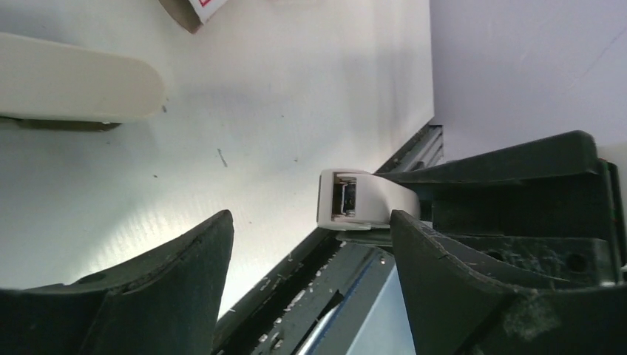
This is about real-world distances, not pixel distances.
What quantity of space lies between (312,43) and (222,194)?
0.159 m

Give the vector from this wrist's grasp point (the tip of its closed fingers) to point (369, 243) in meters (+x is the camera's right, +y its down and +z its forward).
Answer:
(0.033, 0.020, 0.036)

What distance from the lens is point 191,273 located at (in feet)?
0.319

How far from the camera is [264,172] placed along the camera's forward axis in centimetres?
23.0

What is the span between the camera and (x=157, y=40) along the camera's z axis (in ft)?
0.515

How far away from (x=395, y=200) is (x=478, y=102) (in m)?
0.627

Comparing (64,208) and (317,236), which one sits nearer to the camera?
(64,208)

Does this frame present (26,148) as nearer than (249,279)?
Yes

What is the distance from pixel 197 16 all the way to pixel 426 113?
0.546m

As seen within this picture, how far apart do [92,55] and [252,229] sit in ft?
0.477

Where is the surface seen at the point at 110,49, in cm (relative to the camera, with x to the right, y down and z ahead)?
(-9.1, -5.8, 13.9)

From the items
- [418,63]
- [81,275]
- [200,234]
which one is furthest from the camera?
[418,63]

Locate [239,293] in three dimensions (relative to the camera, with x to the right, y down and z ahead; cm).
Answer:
(-5.2, 7.7, 21.4)

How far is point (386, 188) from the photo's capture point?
0.507 ft

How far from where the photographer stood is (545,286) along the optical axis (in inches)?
2.43

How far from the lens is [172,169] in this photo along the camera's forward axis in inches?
6.62

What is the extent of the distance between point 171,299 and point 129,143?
0.310ft

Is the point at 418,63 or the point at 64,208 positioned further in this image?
the point at 418,63

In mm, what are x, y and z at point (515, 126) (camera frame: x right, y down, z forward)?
(416, -111, 660)

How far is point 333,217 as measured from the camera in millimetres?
149

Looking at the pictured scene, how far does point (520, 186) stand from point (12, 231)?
0.227 metres

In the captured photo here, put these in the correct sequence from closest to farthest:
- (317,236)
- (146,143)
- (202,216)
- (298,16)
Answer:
(146,143) → (202,216) → (298,16) → (317,236)

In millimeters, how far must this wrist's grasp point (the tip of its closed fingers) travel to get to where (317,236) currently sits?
181

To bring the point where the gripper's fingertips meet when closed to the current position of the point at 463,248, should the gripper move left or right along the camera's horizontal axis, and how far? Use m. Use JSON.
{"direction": "right", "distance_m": 0.047}

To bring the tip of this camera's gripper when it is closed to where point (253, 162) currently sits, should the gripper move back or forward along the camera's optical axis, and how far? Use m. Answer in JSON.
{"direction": "forward", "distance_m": 0.071}

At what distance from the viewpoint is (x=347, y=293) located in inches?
13.78

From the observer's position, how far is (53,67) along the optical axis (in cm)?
9.4
